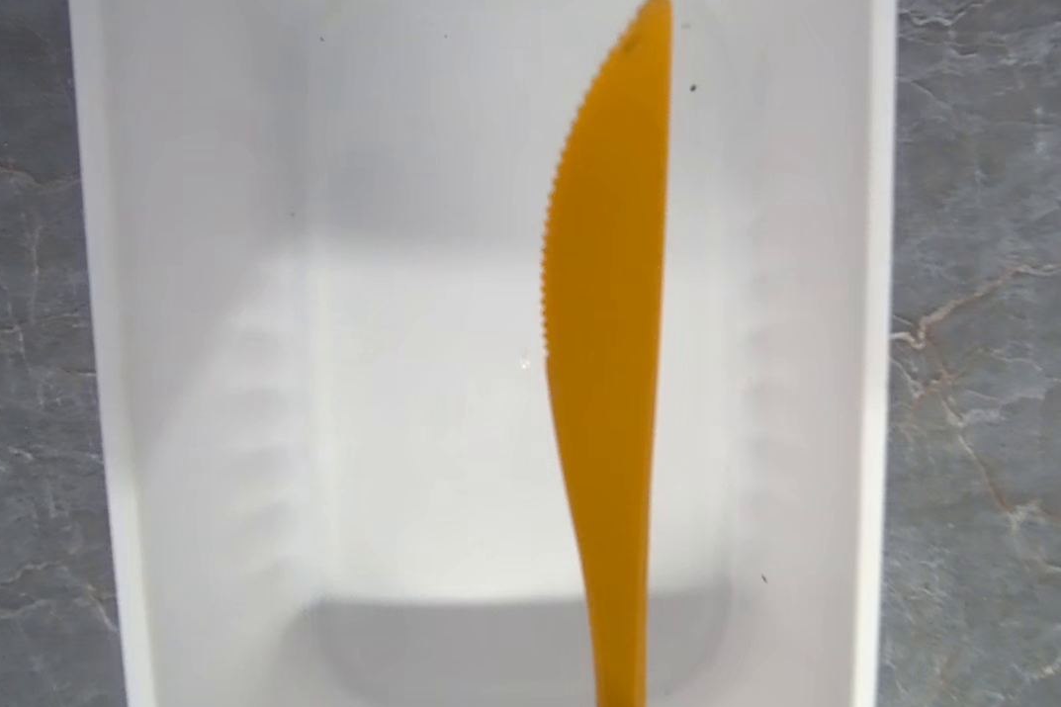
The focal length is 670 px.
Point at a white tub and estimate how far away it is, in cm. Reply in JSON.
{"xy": [347, 27], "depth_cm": 18.8}
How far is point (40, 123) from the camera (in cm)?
18.9
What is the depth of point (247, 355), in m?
0.177
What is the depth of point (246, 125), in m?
0.175
